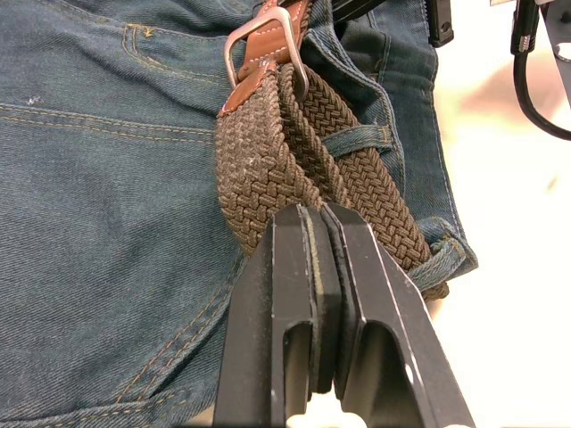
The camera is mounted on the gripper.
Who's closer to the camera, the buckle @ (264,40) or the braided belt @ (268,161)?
The braided belt is the nearer one.
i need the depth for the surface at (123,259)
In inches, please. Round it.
Depth: 6 inches.
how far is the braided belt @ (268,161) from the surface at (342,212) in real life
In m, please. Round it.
approx 0.03 metres
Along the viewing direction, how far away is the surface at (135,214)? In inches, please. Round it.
7 inches from the camera.
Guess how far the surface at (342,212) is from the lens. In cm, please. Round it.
Its depth is about 8 centimetres.
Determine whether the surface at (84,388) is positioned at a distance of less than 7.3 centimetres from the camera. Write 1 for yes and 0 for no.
0
